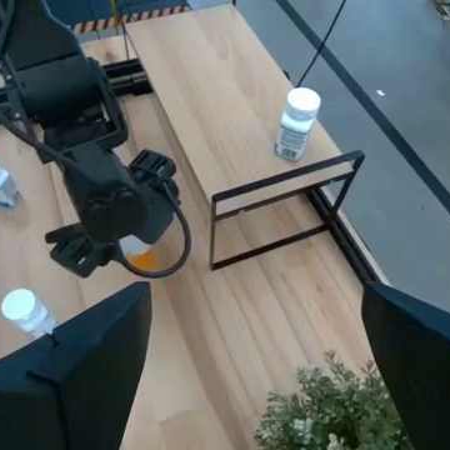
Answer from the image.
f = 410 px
Operator: If something struck the white medicine bottle at x=24, y=310 on its right as seen in the photo, would the white medicine bottle at x=24, y=310 move toward the edge or the middle of the frame?
[A] the middle
[B] the edge
Robot: [B] the edge
Operator: If this photo were turned upside down, which would then appear lower in it: the white medicine bottle at x=24, y=310 or the white cap at x=303, y=106?
[A] the white cap
[B] the white medicine bottle
Robot: [A] the white cap
Operator: Asked which side of the white cap at x=303, y=106 the white medicine bottle at x=24, y=310 is on, which answer would be the truth, right or left?
[A] right
[B] left
Robot: [B] left
Operator: From the camera's view, which side of the gripper, right or left, is the same side the white cap at x=303, y=106 is on?
[A] left
[B] right
Robot: [B] right
